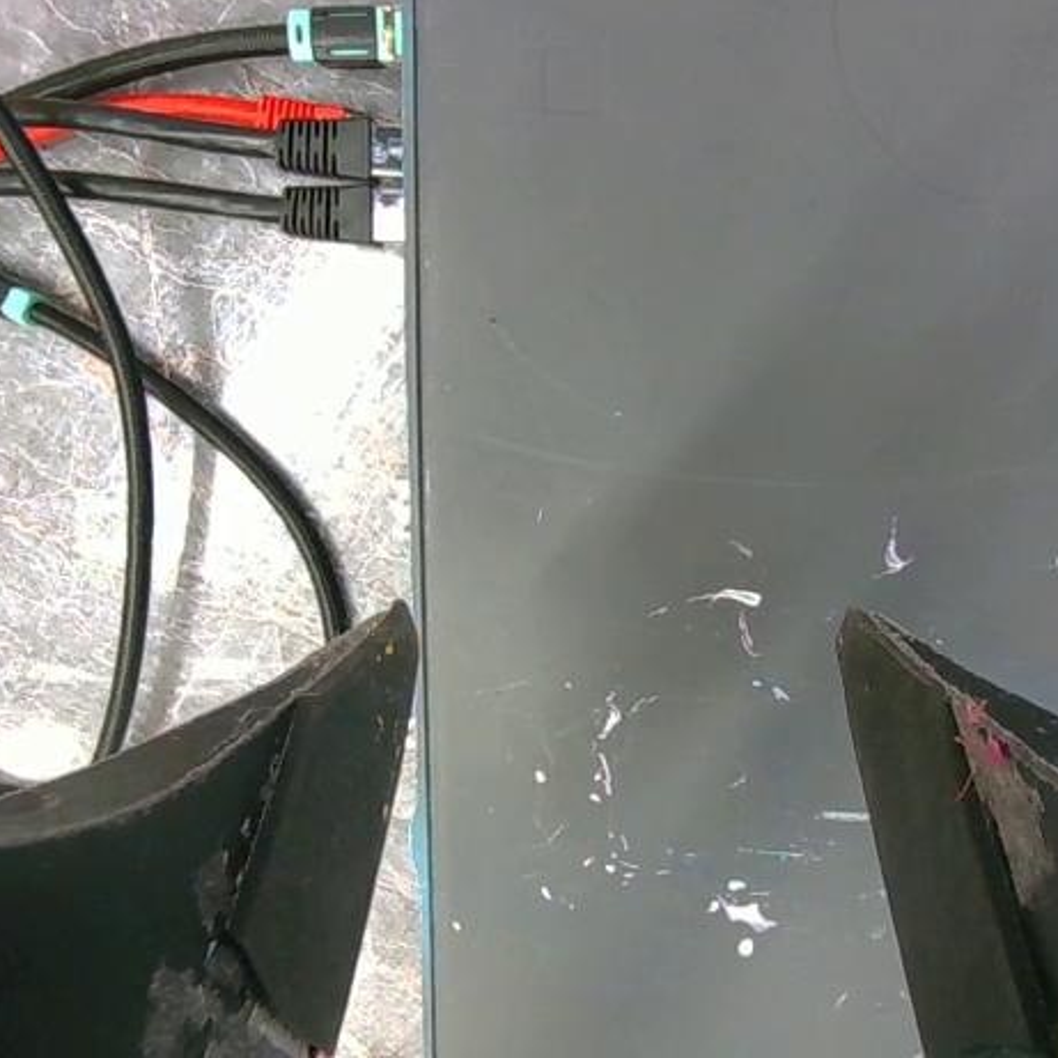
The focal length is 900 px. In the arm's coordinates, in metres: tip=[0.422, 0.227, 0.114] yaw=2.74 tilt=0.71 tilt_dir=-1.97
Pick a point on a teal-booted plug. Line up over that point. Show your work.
Teal-booted plug: at (349, 37)
Spot straight below the gripper: (630, 558)
Offset right in the image ≈ -0.063 m
Offset up in the image ≈ 0.119 m
Image right, in the arm's axes = (cos(yaw), sin(yaw)) = (cos(2.74), sin(2.74)) = (-0.920, 0.391)
Image up, in the arm's axes = (-sin(yaw), cos(yaw)) = (-0.391, -0.920)
Move = offset right · image right + offset up · image up = -0.063 · (-0.920, 0.391) + 0.119 · (-0.391, -0.920) = (0.011, -0.134) m
New position = tip + move = (0.422, 0.227) + (0.011, -0.134) = (0.433, 0.093) m
Length of the move = √(0.011² + (-0.134)²) = 0.134 m
Lined up to begin with (within 0.02 m)? 0.134 ≥ 0.02, so no
